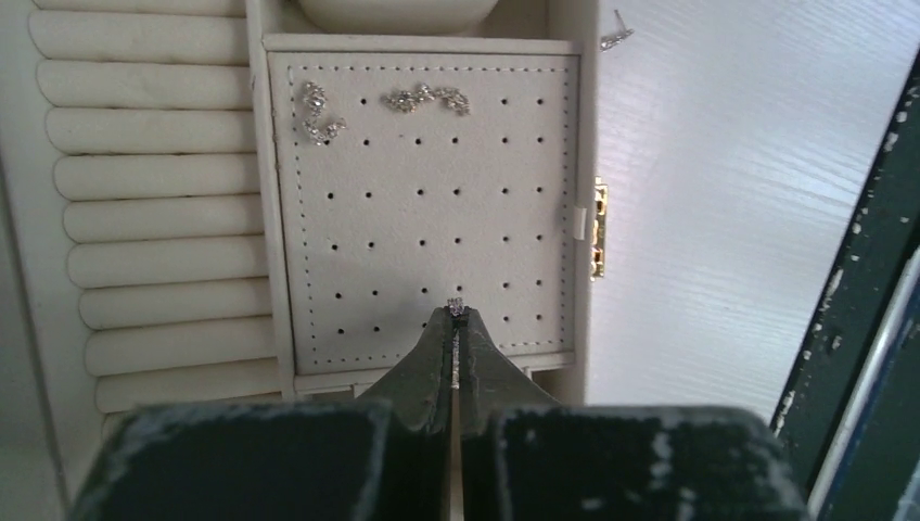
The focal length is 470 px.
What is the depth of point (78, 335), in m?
0.14
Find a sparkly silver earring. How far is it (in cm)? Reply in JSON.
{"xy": [404, 100], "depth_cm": 14.2}
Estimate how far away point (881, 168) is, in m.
0.27
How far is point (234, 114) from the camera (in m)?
0.14
